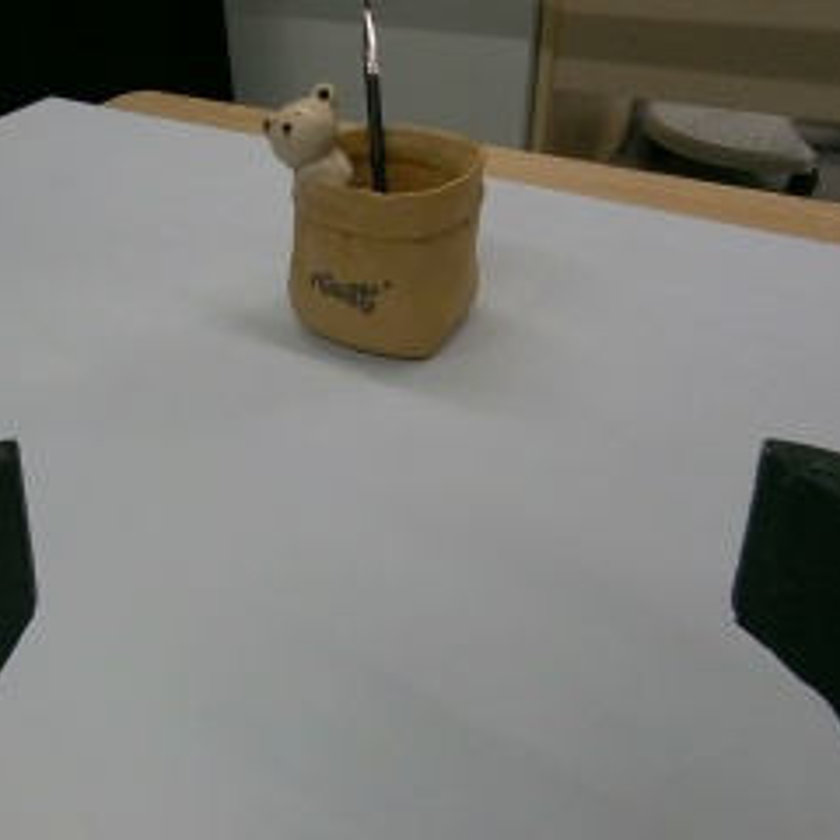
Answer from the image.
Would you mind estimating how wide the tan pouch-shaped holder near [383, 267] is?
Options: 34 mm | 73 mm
73 mm
